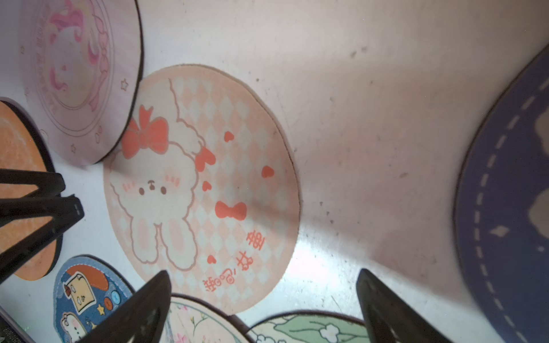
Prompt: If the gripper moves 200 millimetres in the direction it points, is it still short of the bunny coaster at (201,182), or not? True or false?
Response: False

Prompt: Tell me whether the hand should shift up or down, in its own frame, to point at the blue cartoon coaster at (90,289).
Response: Down

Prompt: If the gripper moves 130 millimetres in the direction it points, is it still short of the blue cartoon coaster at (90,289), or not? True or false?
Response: False

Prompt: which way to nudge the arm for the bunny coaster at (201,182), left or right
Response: Left

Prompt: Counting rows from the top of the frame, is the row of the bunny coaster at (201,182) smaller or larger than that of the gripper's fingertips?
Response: Smaller

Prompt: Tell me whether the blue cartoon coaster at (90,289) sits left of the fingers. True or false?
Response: True

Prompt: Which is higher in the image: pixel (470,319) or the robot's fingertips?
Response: The robot's fingertips

